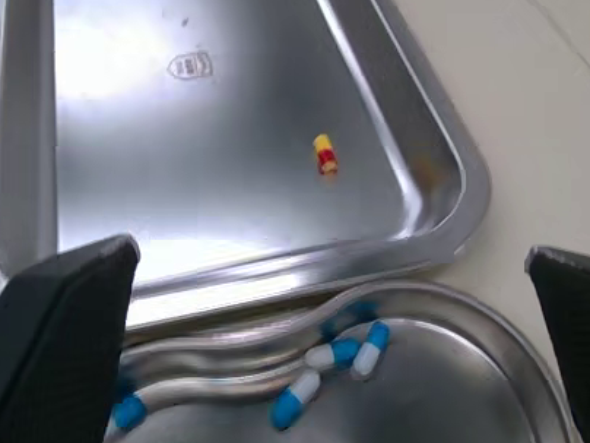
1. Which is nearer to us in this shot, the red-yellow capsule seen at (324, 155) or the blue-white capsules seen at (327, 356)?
the blue-white capsules
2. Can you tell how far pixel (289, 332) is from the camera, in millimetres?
198 millimetres
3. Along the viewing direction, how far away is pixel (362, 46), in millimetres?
311 millimetres
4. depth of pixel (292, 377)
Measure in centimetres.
20.8 centimetres
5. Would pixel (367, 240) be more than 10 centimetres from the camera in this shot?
yes
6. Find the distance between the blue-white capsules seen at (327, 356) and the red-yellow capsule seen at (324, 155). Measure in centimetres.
9.7 centimetres
